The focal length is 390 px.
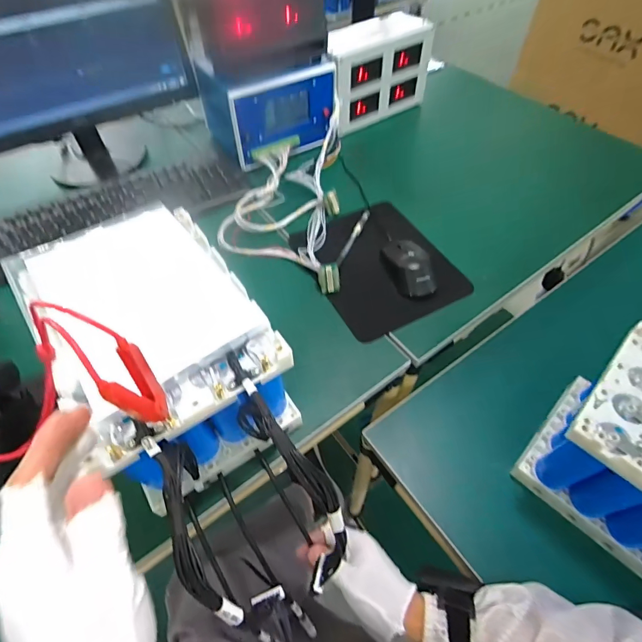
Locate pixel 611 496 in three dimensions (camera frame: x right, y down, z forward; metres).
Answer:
(0.310, 0.187, 0.420)

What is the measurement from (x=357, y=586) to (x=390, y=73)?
851 millimetres

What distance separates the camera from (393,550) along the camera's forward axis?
78.2cm

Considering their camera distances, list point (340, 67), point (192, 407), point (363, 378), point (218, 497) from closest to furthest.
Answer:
point (192, 407)
point (218, 497)
point (363, 378)
point (340, 67)

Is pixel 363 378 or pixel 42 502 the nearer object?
pixel 42 502

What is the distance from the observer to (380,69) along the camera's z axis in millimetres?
763

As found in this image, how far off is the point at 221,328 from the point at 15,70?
58.3 cm

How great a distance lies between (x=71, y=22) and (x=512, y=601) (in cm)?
92.4

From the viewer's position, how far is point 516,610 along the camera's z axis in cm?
35.9

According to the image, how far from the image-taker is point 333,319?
1.824 feet

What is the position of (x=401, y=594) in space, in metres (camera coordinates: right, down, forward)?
(0.078, 0.263, 0.378)

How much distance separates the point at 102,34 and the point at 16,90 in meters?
0.16

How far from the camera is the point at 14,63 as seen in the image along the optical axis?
58.9 cm

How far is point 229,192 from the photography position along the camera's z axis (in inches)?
26.75

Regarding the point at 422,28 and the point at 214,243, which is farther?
the point at 422,28

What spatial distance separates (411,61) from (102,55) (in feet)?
1.88

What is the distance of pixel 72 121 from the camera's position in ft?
2.25

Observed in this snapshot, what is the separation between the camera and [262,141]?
70.4 centimetres

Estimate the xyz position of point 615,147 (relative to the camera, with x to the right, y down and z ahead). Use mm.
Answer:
(586, -345, 784)

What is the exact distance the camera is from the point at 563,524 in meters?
0.47

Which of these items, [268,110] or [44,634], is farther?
[268,110]

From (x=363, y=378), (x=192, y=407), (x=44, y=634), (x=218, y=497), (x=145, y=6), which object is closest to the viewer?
(x=44, y=634)

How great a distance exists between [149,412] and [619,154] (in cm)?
95.2
